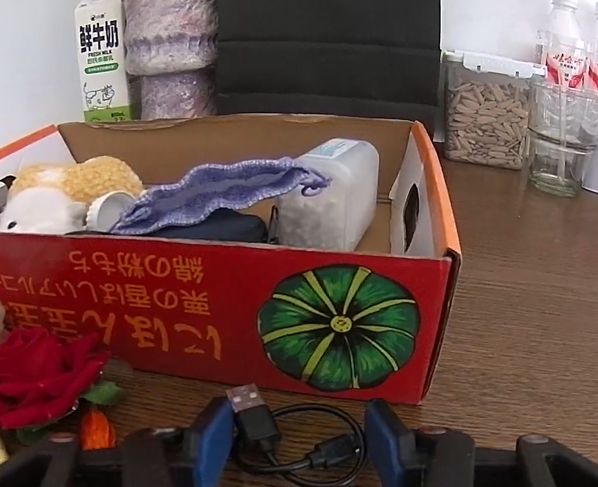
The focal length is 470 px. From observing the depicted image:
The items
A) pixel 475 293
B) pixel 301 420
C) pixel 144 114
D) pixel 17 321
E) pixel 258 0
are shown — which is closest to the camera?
pixel 301 420

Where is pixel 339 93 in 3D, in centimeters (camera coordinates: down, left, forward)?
(-17.0, -4.5, 50.9)

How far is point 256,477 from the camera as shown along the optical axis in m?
0.152

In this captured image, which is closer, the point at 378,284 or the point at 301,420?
the point at 378,284

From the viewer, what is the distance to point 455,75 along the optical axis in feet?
1.538

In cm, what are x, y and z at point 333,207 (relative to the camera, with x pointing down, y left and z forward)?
(-1.9, -1.8, 25.1)

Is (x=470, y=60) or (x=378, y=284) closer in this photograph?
(x=378, y=284)

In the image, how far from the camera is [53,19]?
662 mm

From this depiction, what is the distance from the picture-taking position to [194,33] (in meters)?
0.525

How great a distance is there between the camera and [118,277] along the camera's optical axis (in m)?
0.174

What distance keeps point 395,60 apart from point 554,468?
1.544ft

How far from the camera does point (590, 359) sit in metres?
0.205

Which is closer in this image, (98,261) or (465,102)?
(98,261)

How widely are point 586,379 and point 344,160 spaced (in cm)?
17.6

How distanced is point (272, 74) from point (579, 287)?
0.397 m

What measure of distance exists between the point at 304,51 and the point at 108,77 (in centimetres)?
28.1

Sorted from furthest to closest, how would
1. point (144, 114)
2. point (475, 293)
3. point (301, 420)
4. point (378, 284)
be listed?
point (144, 114) → point (475, 293) → point (301, 420) → point (378, 284)

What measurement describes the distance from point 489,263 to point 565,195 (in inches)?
8.05

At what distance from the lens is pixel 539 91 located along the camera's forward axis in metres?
0.426

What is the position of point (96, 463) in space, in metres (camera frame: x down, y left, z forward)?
(0.044, 0.042, 0.081)

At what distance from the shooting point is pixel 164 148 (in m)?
0.392

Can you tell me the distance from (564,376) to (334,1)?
0.437m

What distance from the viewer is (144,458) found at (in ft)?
0.255
